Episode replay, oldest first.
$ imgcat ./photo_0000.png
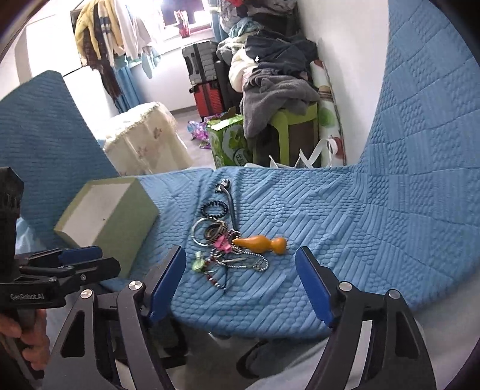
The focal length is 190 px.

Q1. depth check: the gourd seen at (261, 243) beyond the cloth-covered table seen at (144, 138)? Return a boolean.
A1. False

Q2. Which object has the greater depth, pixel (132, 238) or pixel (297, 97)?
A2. Pixel (297, 97)

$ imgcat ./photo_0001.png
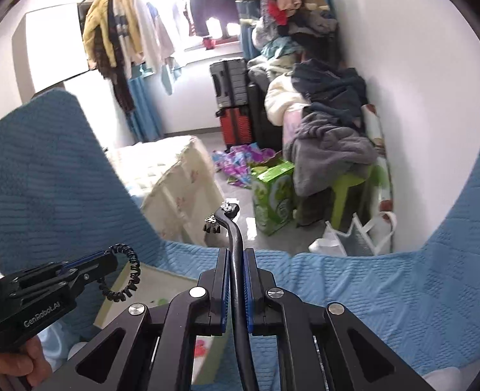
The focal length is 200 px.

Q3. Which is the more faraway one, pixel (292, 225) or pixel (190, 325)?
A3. Pixel (292, 225)

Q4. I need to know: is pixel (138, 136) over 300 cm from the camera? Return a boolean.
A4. False

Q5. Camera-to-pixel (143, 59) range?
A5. 106.0 cm

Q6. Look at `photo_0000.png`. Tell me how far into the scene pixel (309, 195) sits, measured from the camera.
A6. 36.9 cm

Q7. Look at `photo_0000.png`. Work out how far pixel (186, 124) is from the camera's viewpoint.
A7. 187.5 cm

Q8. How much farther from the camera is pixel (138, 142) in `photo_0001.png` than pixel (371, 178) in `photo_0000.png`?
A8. 200.8 cm

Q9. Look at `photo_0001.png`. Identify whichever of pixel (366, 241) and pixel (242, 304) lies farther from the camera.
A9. Pixel (366, 241)

